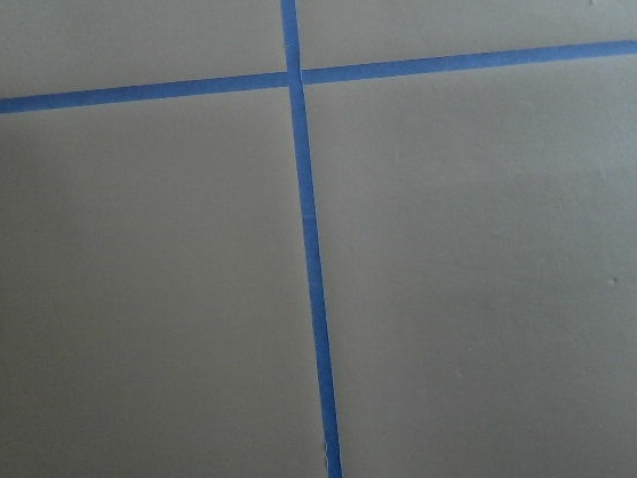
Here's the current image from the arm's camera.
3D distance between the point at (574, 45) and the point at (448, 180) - 12.4 centimeters
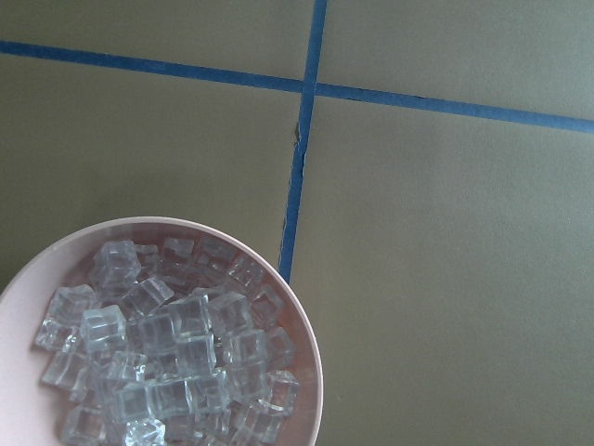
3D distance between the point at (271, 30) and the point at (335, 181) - 13.3 centimeters
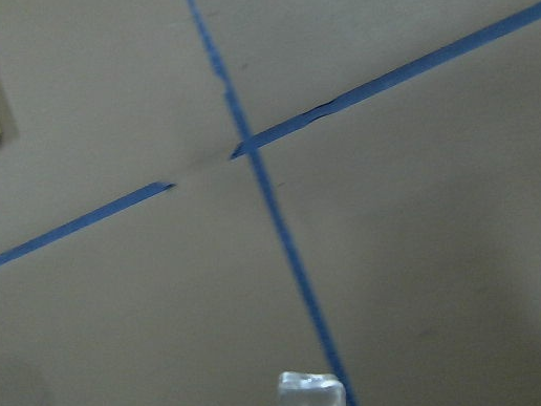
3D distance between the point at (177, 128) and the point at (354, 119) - 14.3 centimeters
